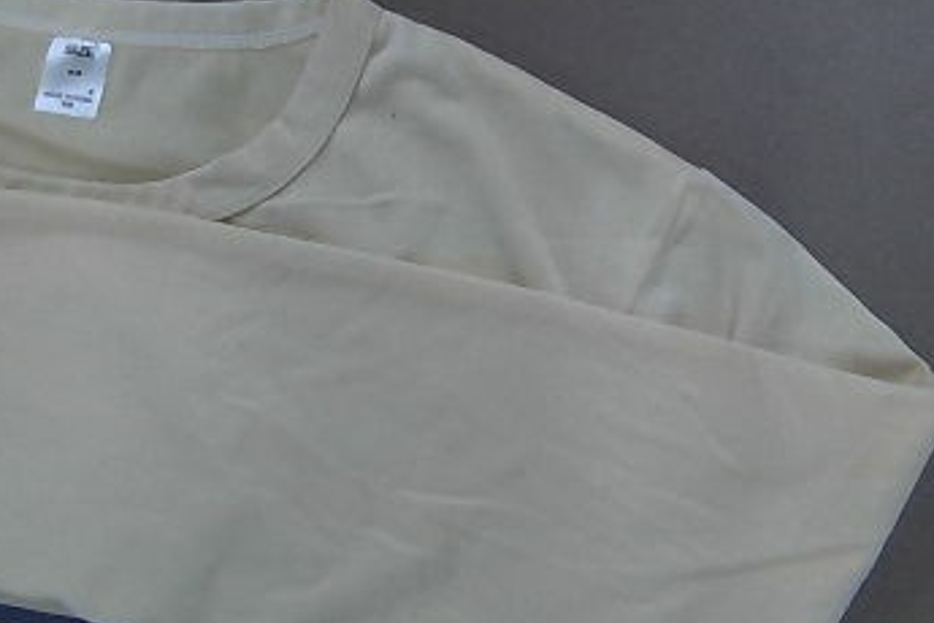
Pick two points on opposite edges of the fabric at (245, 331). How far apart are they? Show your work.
Physical size: about 20.2 cm
Opposite edges: (102, 621), (401, 19)
Size in the image = sqrt((401 - 102)^2 + (621 - 19)^2) = 672 px
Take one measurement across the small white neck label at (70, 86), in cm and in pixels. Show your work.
Physical size: about 2.6 cm
Opposite edges: (65, 116), (80, 39)
Size in the image = sqrt((80 - 65)^2 + (116 - 39)^2) = 78 px
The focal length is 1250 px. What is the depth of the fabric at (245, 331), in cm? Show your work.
Depth = focal length * physical size / size in the image = 1250 * 20.2 / 672 = 37.6 cm
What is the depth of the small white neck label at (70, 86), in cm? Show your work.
Depth = focal length * physical size / size in the image = 1250 * 2.6 / 78 = 41.7 cm
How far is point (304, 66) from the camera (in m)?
0.397
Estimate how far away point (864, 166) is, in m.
0.380
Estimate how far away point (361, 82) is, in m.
0.394
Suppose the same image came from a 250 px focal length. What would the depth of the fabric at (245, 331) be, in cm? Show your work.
Depth = focal length * physical size / size in the image = 250 * 20.2 / 672 = 7.5 cm
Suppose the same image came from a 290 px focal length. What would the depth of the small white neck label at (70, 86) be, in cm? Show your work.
Depth = focal length * physical size / size in the image = 290 * 2.6 / 78 = 9.7 cm
